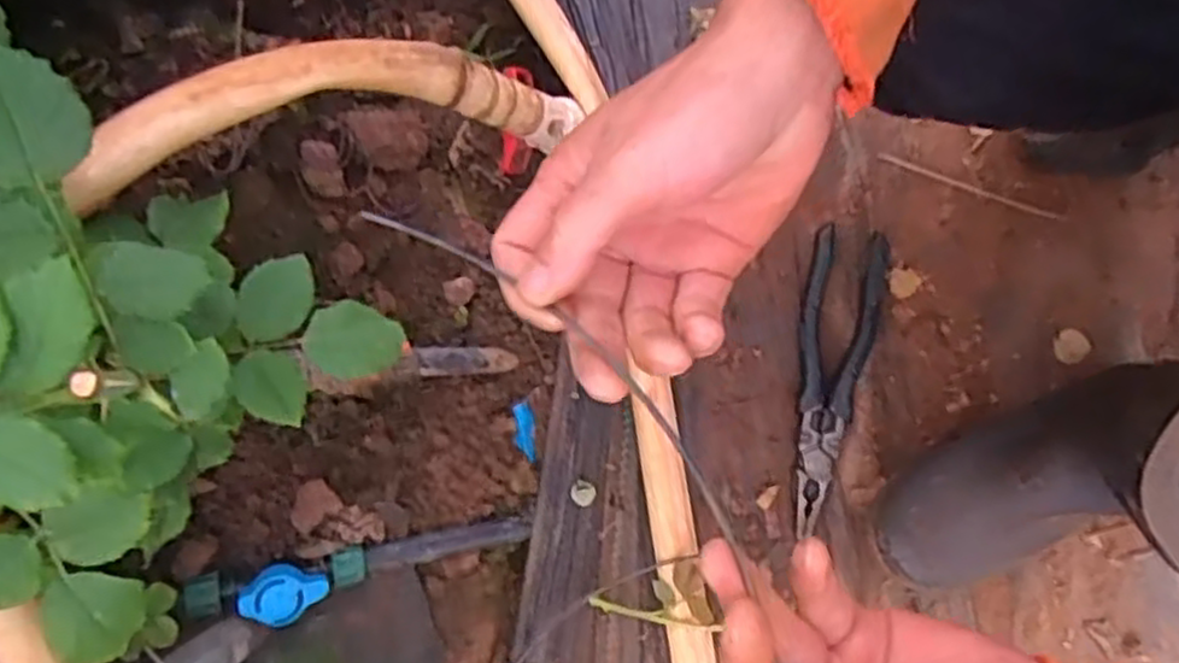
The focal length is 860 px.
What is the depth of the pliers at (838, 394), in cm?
61.7
